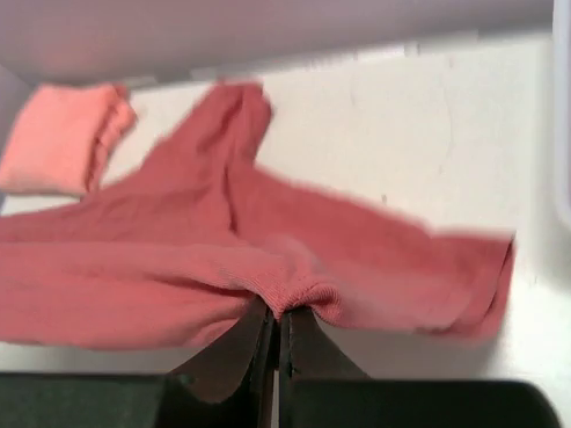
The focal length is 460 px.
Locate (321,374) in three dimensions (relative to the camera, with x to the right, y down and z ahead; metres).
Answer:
(0.006, 0.027, 0.076)

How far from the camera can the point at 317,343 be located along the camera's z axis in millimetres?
93

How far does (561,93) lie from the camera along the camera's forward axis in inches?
16.03

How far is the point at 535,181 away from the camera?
1.579 feet

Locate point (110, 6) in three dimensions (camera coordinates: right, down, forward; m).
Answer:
(-0.263, -0.312, 0.712)

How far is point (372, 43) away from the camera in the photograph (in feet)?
2.194

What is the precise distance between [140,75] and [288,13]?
1.116ft

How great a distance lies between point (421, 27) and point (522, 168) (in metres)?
0.253

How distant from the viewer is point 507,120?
1.723ft

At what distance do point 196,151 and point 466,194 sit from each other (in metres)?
0.361

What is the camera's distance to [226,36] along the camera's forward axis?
71.8 centimetres

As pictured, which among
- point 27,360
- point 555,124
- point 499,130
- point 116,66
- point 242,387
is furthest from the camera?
point 116,66

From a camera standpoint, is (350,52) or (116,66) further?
(116,66)

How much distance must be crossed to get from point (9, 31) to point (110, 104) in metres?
0.221

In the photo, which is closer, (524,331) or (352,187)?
(524,331)

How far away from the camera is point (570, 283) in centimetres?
42.5

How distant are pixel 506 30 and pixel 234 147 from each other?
392 mm

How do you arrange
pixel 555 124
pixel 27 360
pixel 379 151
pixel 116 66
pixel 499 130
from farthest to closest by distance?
pixel 116 66 → pixel 27 360 → pixel 379 151 → pixel 499 130 → pixel 555 124

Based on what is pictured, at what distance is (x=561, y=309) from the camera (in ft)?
1.375

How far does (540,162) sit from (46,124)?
2.589ft

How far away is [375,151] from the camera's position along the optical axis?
579 millimetres

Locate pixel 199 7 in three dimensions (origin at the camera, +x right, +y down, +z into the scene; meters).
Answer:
(-0.123, -0.296, 0.677)

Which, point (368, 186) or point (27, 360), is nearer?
point (368, 186)
